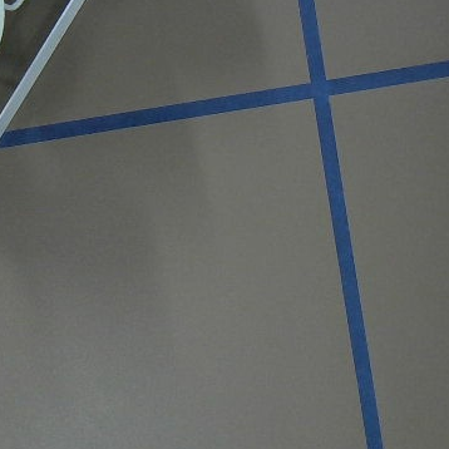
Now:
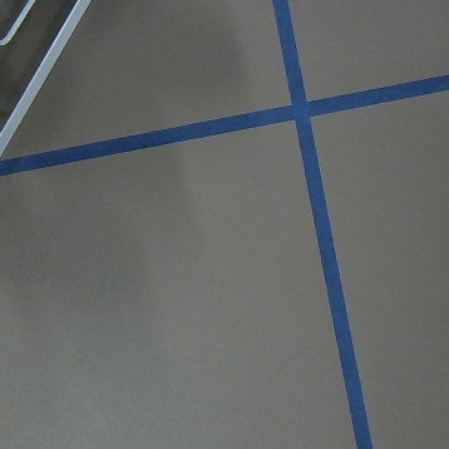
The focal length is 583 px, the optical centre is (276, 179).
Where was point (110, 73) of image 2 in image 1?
[123, 43]
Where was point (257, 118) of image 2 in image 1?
[274, 95]
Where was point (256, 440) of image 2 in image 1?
[263, 426]
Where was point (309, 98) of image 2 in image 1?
[328, 76]
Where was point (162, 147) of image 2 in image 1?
[175, 122]
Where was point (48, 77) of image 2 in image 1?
[58, 45]
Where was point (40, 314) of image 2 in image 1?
[45, 290]
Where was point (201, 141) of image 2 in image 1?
[215, 117]
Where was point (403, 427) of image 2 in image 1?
[413, 416]
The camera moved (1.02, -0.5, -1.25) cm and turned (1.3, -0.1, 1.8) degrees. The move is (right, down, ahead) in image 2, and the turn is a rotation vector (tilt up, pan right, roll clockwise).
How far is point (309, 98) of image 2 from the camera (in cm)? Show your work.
Match in image 1: (328, 76)
Lens distortion: small
Corrected for the turn = (328, 76) rotated by (-1.3, 0.1, -1.8) degrees = (326, 88)
Disparity in x = 326 − 309 = 17 px
Pixels from centre = 326 − 276 = 50 px
Depth = (focal length × move right − pixels from centre × move ahead) / disparity = (583 × 1.02 − 50 × (-1.25)) / 17 = (594.66 − (-62.5)) / 17 = 657.16 / 17 = 38.7 cm
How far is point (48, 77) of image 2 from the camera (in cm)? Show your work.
Match in image 1: (58, 45)
Lens distortion: small
Corrected for the turn = (58, 45) rotated by (-1.3, 0.1, -1.8) degrees = (56, 66)
Disparity in y = 66 − 77 = -11 px
Pixels from centre = 66 − 179 = -113 px
Depth = (focal length × move down − pixels from centre × move ahead) / disparity = (583 × (-0.5) − (-113) × (-1.25)) / (-11) = (-291.5 − 141.25) / (-11) = -432.75 / (-11) = 39.3 cm
